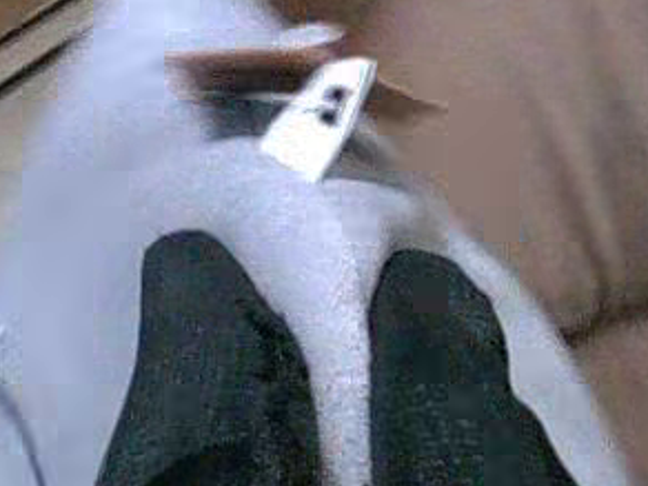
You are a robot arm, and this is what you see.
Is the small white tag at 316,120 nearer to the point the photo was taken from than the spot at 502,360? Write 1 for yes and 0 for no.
0

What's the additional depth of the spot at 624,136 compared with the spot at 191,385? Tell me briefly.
Approximately 18.4 inches.

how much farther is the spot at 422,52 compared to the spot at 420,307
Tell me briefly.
Around 15.3 inches deeper.

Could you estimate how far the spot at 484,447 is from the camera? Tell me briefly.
2.6 inches, roughly.

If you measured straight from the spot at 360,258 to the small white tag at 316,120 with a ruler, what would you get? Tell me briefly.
Estimated: 1.3 inches.

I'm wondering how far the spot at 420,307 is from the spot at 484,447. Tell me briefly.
They're about 0.6 inches apart.

